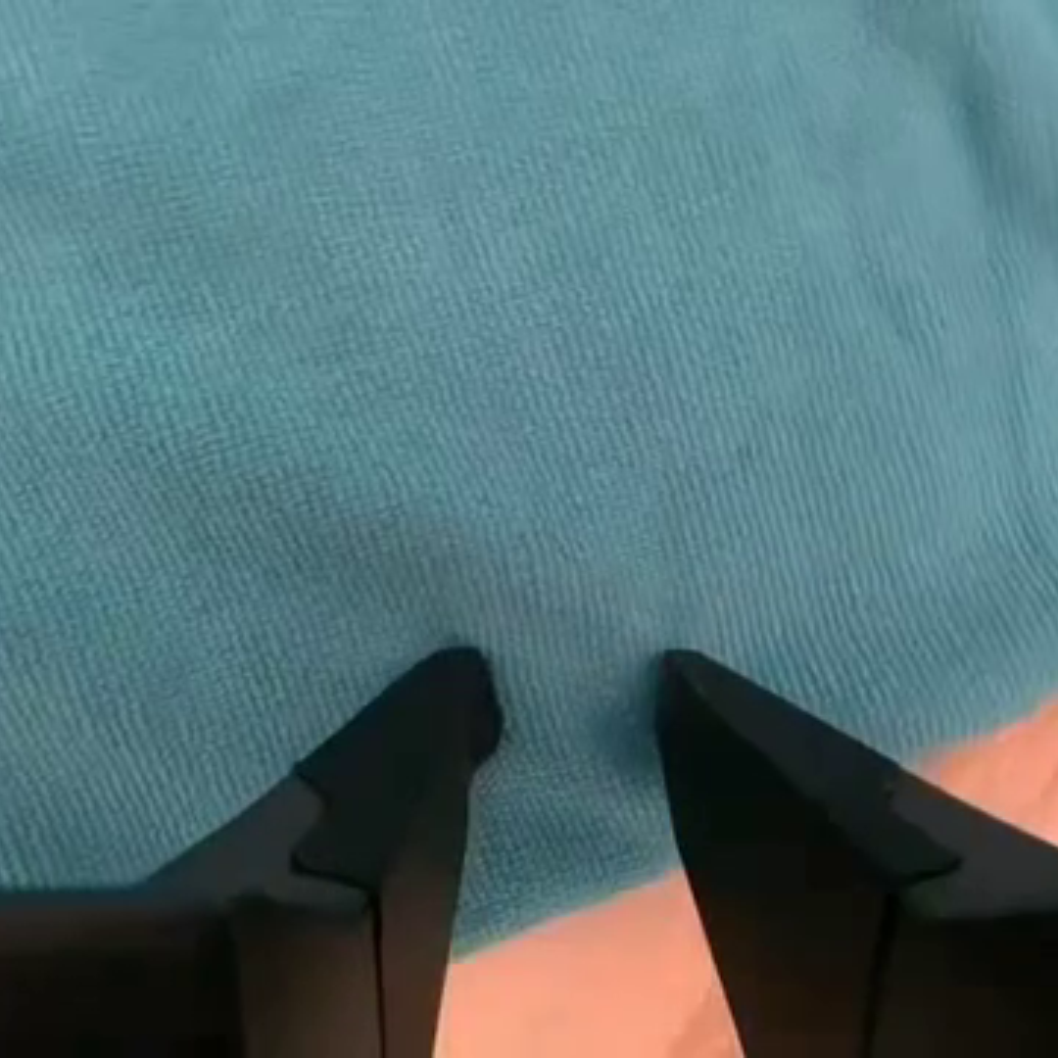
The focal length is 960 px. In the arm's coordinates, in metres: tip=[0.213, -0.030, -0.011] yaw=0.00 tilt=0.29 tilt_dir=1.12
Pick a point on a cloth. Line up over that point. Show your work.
Cloth: pixel (271, 342)
Spot straight below the gripper: (567, 698)
Gap right in the picture: about -0.033 m
Gap up in the picture: about 0.041 m
Picture right, in the arm's axes = (cos(yaw), sin(yaw)) = (cos(0.00), sin(0.00)) = (1.000, 0.000)
Picture up, in the arm's axes = (-sin(yaw), cos(yaw)) = (0.000, 1.000)
Move = gap right * picture right + gap up * picture up = -0.033 * (1.000, 0.000) + 0.041 * (0.000, 1.000) = (-0.033, 0.041) m
Goal = tip + move = (0.213, -0.030) + (-0.033, 0.041) = (0.180, 0.011) m
Length of the move = sqrt((-0.033)^2 + 0.041^2) = 0.053 m
Already lined up (within 0.02 m)? 0.053 >= 0.02, so no
